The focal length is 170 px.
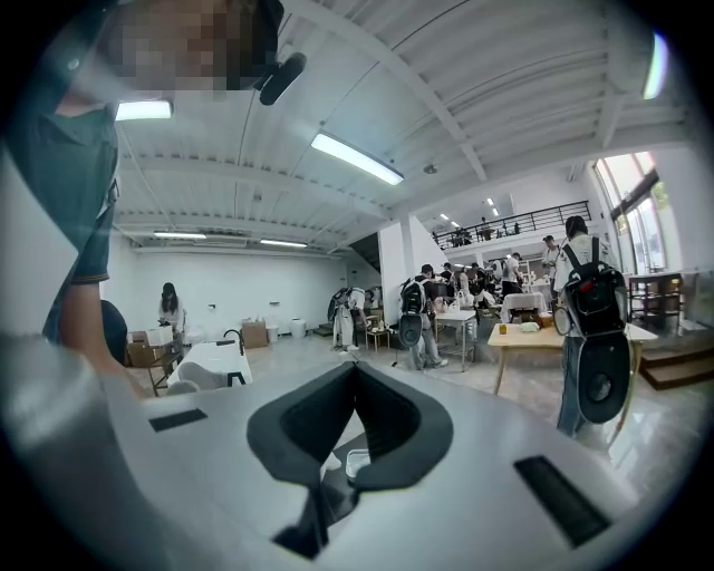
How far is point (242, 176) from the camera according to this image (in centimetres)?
164.5

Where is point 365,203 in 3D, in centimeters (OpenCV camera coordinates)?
(13.5, -141.4, 283.2)

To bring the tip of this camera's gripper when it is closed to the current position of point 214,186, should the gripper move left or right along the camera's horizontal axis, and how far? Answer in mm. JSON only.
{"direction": "left", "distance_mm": 2090}

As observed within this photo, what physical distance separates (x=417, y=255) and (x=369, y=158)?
2.040 m

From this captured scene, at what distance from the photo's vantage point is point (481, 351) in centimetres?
209.8

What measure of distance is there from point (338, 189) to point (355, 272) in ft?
11.058

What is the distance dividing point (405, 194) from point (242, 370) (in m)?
3.357

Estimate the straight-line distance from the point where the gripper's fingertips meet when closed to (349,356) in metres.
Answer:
3.279

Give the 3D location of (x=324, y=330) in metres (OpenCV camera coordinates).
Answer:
(-1.018, 1.445, 4.929)

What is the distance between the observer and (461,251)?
17.650ft

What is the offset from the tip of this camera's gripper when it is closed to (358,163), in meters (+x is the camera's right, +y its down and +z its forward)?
(0.016, -1.279, 1.409)

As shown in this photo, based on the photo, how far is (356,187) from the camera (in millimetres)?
2468

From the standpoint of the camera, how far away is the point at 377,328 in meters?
3.358

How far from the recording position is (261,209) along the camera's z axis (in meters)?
2.750

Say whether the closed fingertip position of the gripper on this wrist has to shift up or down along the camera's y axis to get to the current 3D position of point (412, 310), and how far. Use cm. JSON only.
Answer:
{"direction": "down", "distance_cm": 32.6}

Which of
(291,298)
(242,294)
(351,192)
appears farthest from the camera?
(291,298)

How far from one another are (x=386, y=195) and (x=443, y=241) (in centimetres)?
403.9

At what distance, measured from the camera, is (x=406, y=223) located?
2924 millimetres

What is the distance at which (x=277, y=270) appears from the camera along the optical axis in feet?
15.052

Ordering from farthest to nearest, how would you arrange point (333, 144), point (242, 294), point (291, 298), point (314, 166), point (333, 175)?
point (291, 298)
point (242, 294)
point (333, 175)
point (314, 166)
point (333, 144)

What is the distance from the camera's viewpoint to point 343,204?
2579 millimetres

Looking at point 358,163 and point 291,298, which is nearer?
point 358,163

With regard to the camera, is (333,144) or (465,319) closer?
(333,144)

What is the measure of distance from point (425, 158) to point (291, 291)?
14.827ft

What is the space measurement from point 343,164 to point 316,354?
3.396m

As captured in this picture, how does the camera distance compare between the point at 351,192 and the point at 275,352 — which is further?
the point at 275,352

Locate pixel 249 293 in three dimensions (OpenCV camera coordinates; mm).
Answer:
(-2966, 301, 4146)
